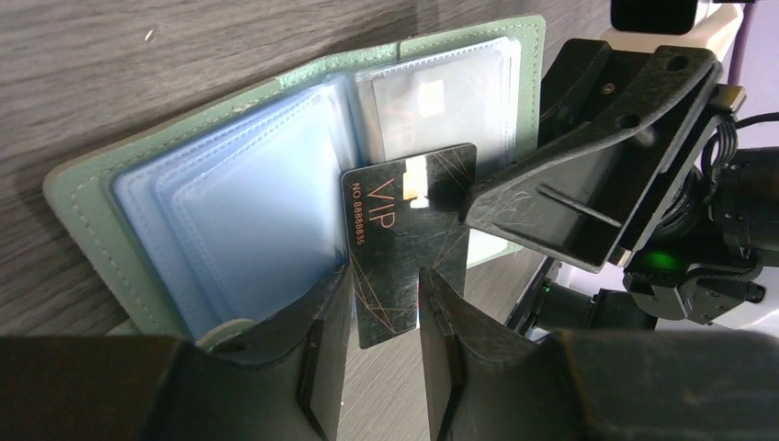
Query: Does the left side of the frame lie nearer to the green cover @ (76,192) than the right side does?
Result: yes
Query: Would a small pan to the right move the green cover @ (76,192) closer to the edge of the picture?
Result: yes
